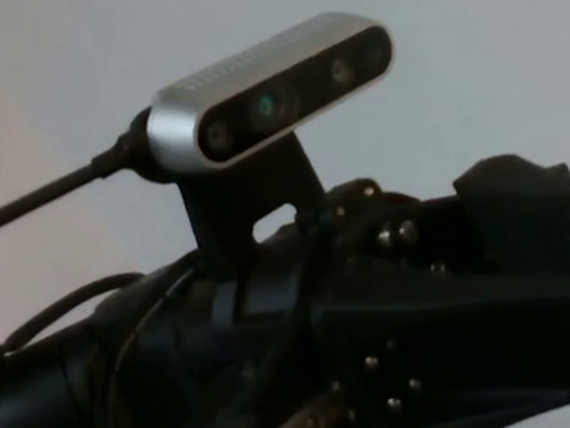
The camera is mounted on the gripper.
**Question:** Please tell me whether the spot at pixel (509,127) or the spot at pixel (72,26) is farther from the camera.
**Answer:** Out of the spot at pixel (509,127) and the spot at pixel (72,26), the one further from the camera is the spot at pixel (72,26).

**Question:** How much further from the camera does the spot at pixel (6,129) appear to be than the spot at pixel (381,150), in inches?
**Answer:** The additional distance from the camera to the spot at pixel (6,129), beyond the spot at pixel (381,150), is 9.8 in.

**Question:** What's the depth of the spot at pixel (11,295) in this frame, in inches?
**Answer:** The z-distance from the camera to the spot at pixel (11,295) is 39.3 in.

**Question:** At what distance from the camera does the spot at pixel (425,118) appear, in inches?
**Answer:** The distance between the camera and the spot at pixel (425,118) comes out to 31.0 in.

